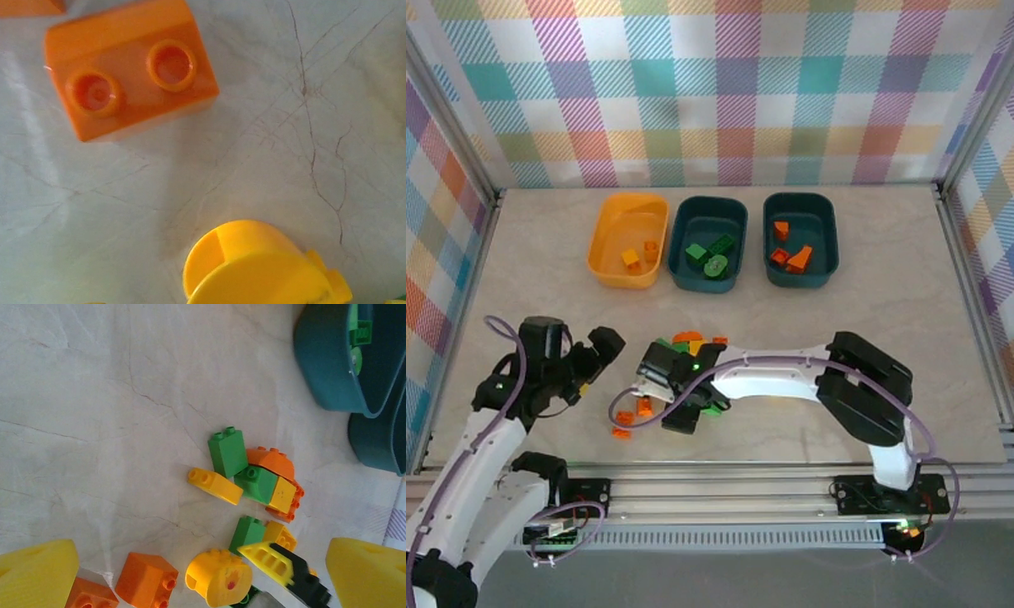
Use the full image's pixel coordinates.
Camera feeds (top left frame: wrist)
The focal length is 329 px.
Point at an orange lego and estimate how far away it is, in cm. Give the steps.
Pixel: (130, 65)
Opposite edges: (56, 88), (201, 39)
Span in the image = √((201 - 56)² + (88 - 39)²) = 153 px
Actual span ≈ 3.1 cm
Depth = focal length × actual span / span in the image = 329 × 3.1 / 153 = 6.7 cm
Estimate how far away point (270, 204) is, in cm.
10.5
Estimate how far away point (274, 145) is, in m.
0.103
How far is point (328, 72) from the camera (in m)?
0.101
